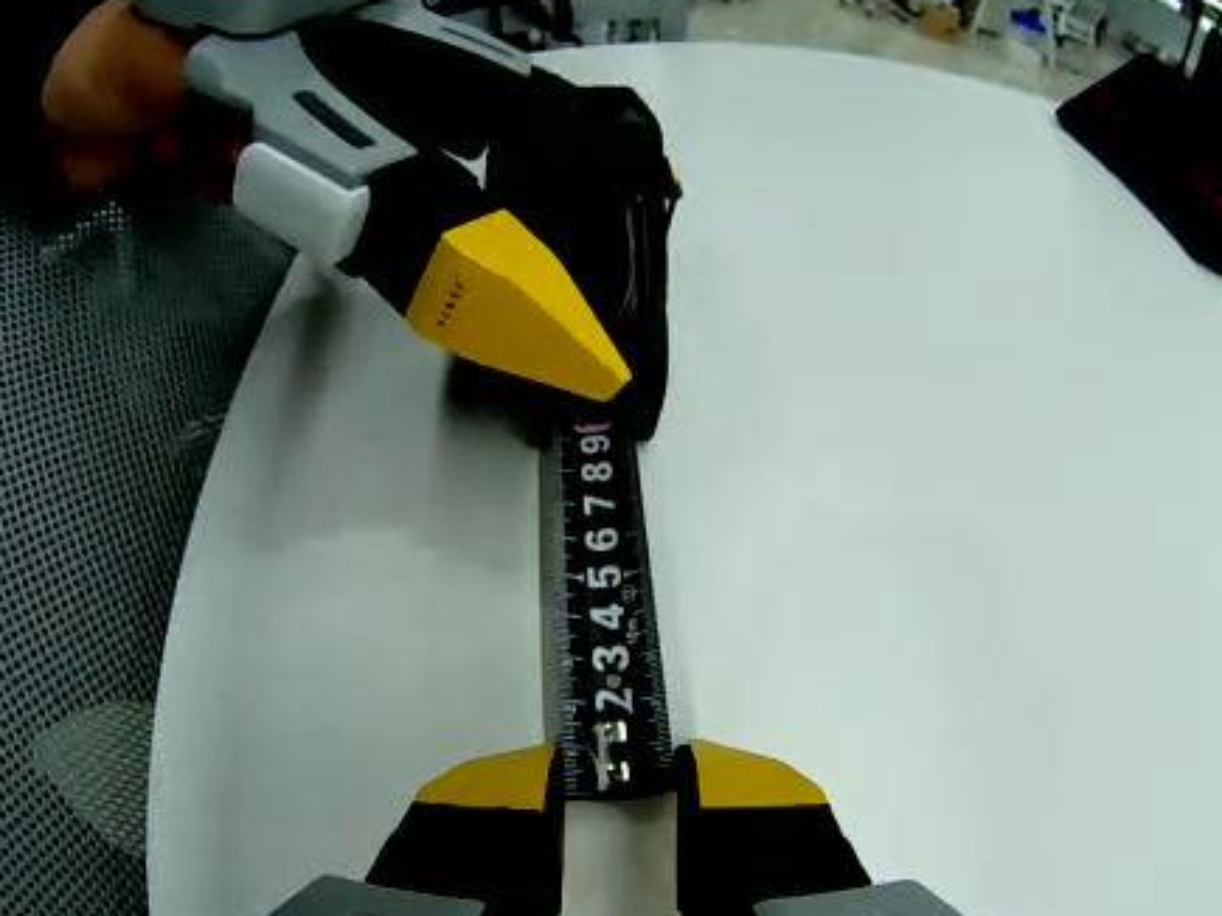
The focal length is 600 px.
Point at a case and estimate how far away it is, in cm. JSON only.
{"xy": [591, 245], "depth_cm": 14.4}
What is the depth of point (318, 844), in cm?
11.0
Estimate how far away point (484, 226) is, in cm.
12.1
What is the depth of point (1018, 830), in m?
0.106
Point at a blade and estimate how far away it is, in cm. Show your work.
Pixel: (602, 591)
Edges: (546, 612), (653, 607)
Span in the image = √((653 - 546)² + (612 - 607)²) = 107 px
Actual span ≈ 2.4 cm
Depth = focal length × actual span / span in the image = 600 × 2.4 / 107 = 13.5 cm
